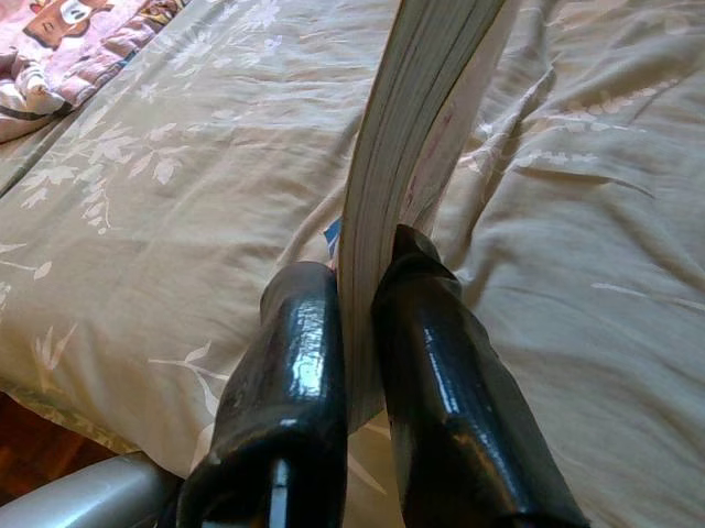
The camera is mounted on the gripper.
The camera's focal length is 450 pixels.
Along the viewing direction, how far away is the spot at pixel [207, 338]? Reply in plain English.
Close to 12.6 inches.
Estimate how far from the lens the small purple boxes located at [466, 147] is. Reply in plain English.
I can't tell, because I don't see any small purple boxes.
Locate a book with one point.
[413, 121]
